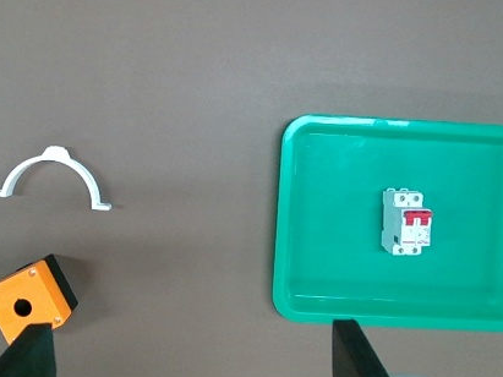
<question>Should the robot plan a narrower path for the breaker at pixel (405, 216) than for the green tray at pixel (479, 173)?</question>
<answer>yes</answer>
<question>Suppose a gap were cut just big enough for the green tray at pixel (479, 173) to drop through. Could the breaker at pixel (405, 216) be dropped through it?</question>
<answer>yes</answer>
